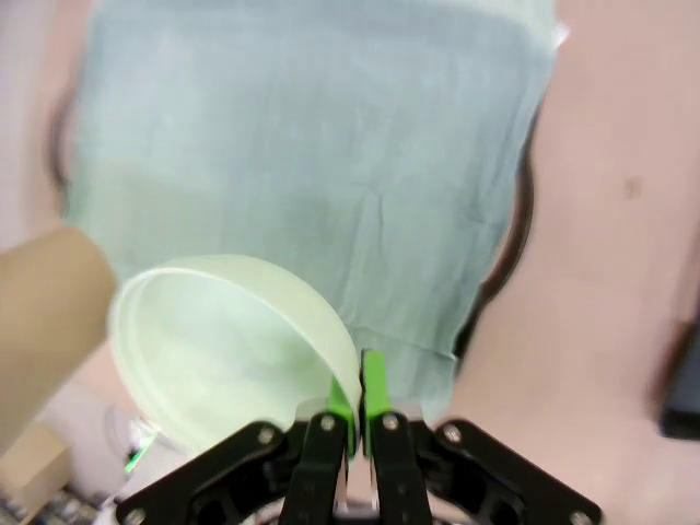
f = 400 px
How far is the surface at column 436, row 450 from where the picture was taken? I'd estimate 10.0 centimeters.
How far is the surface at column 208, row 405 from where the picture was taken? I'd estimate 16.5 centimeters.
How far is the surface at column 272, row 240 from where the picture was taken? I'd estimate 30.1 centimeters.
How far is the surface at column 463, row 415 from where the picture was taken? I'd estimate 31.9 centimeters.
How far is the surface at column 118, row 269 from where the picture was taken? I'd estimate 33.6 centimeters.
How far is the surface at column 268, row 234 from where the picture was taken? I'd estimate 30.1 centimeters.
